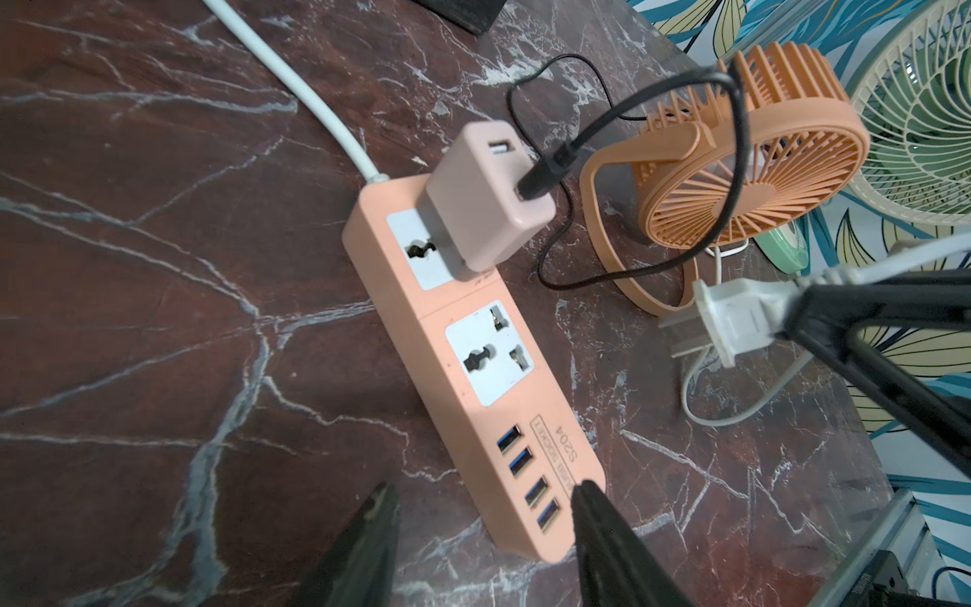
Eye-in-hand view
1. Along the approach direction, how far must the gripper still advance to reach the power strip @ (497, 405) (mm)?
42 millimeters.
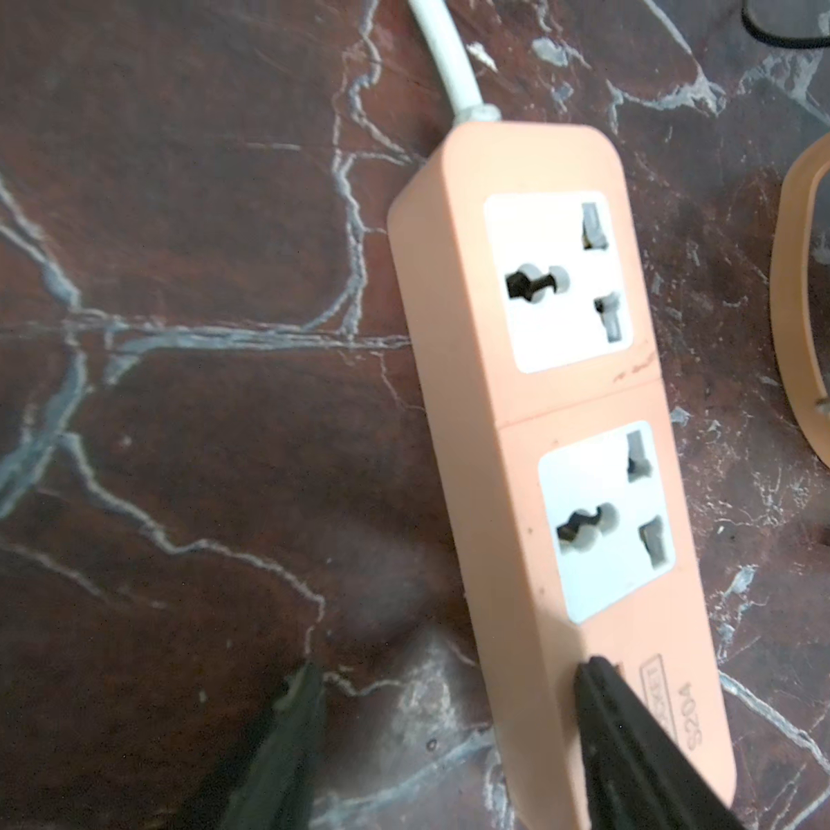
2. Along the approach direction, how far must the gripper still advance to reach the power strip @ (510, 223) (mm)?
38 millimeters.
